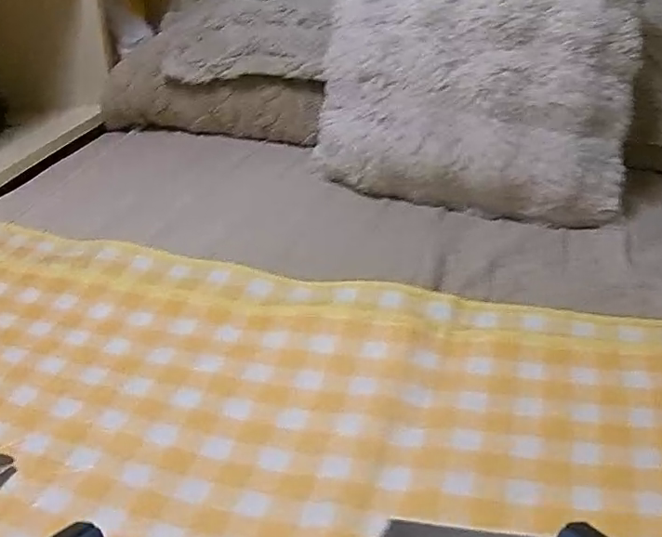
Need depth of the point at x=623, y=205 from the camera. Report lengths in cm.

It's 72.7 centimeters away.

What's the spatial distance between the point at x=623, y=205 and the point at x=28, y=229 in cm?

About 64.3 centimeters apart.

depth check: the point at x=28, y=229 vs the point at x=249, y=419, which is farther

That would be the point at x=28, y=229.

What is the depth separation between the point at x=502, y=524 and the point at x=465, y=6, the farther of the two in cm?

By about 32.6 centimeters.

